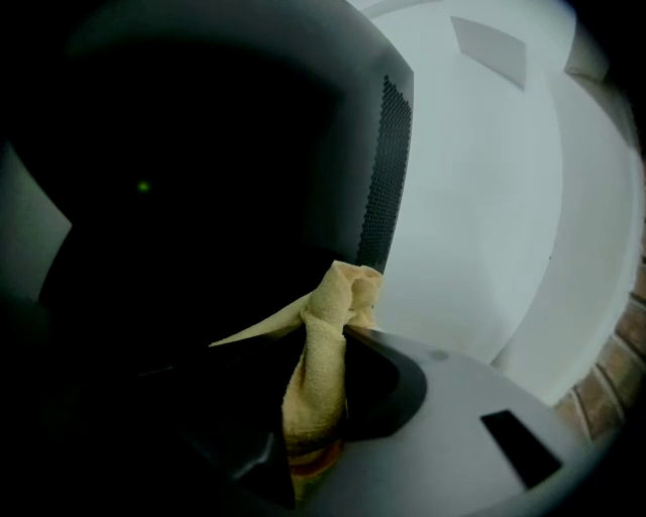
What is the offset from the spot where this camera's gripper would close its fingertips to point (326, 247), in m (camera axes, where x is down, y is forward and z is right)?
(-0.058, 0.011, 0.009)

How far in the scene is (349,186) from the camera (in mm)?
111

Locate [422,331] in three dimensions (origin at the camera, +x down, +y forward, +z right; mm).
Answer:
(190, 310, 238)

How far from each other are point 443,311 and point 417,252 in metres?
0.15

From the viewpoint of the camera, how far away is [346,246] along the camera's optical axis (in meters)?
0.13

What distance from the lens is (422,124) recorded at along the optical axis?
0.31 metres

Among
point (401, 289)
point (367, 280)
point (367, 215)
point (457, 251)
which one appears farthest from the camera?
point (401, 289)

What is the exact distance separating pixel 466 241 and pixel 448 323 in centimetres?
19.1

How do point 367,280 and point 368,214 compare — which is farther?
point 368,214

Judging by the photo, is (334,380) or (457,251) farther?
(457,251)

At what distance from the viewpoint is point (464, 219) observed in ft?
0.90

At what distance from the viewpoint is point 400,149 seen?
14.0 centimetres

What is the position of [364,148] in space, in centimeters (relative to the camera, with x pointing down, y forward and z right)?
(-8.5, 10.8, 3.3)

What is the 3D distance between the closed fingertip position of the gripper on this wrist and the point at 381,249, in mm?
117

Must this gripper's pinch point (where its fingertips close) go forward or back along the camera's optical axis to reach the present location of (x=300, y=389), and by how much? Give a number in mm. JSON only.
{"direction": "back", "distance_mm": 26}

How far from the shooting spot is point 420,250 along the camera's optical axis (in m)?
0.34

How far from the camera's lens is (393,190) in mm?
154

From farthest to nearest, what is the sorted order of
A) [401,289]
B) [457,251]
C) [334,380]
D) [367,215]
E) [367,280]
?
[401,289] → [457,251] → [367,215] → [367,280] → [334,380]

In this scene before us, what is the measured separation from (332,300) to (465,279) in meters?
0.35

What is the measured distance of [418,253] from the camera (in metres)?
0.34

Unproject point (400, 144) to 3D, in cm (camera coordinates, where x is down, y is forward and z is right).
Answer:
(-12.1, 13.7, 8.4)

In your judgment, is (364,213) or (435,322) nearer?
(364,213)

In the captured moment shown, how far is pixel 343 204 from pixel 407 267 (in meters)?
0.32

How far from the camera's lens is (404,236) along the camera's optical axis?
37.6 centimetres

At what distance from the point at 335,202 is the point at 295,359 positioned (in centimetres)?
11.3

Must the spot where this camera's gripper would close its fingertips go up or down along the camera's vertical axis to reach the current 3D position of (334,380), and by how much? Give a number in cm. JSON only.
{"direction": "down", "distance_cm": 2.6}

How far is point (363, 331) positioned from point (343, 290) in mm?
29
